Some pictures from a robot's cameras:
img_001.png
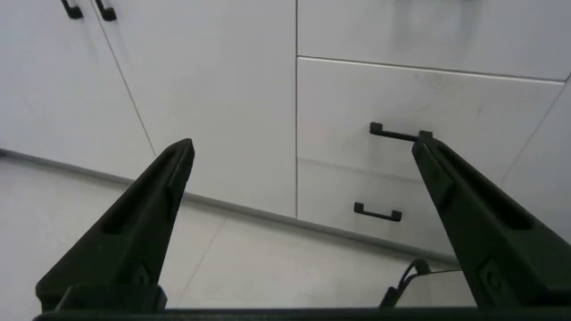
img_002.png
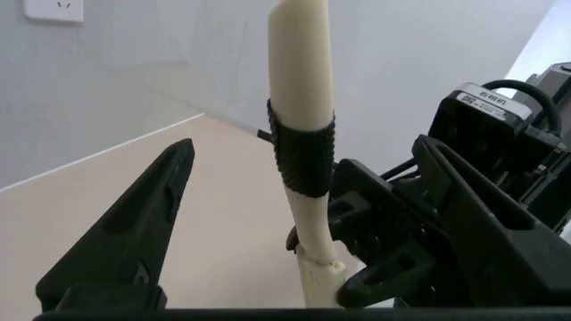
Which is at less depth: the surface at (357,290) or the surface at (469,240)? When the surface at (357,290) and the surface at (469,240) are compared by distance to the camera, the closer is the surface at (469,240).
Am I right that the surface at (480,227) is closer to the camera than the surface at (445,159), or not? yes
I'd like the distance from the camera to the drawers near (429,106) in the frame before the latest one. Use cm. The depth of the drawers near (429,106) in the frame before the latest one is 46.5 centimetres.
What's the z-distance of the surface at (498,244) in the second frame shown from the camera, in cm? Along the camera's viewing axis, the surface at (498,244) in the second frame shown is 7.7 centimetres out.
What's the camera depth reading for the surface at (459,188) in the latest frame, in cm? The surface at (459,188) in the latest frame appears at a camera distance of 9.5 centimetres.
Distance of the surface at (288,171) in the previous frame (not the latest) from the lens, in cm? From the lens, the surface at (288,171) in the previous frame (not the latest) is about 63.6 centimetres away.
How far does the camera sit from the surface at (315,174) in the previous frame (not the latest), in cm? From the lens, the surface at (315,174) in the previous frame (not the latest) is about 62.5 centimetres away.
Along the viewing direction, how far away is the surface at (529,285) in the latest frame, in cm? Relative to the camera, the surface at (529,285) in the latest frame sits at a depth of 6.7 centimetres.
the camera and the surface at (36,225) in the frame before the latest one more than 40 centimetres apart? yes
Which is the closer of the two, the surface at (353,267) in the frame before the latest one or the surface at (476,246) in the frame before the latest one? The surface at (353,267) in the frame before the latest one and the surface at (476,246) in the frame before the latest one differ in depth, and the closer of them is the surface at (476,246) in the frame before the latest one.
